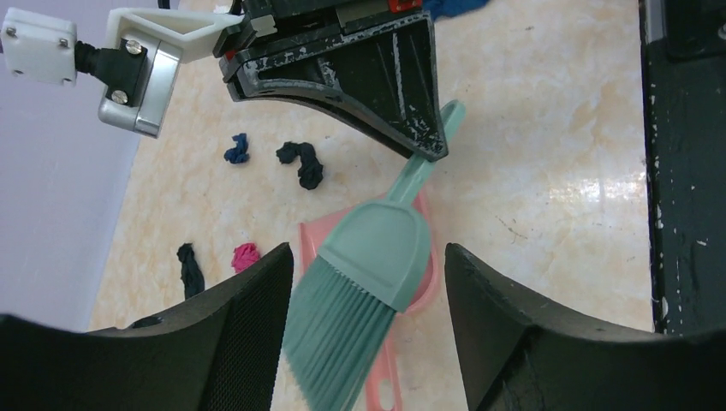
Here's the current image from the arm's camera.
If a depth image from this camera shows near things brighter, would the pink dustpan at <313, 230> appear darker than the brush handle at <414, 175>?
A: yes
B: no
A
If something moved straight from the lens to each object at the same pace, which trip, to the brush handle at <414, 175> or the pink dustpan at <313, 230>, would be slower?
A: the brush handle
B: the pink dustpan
B
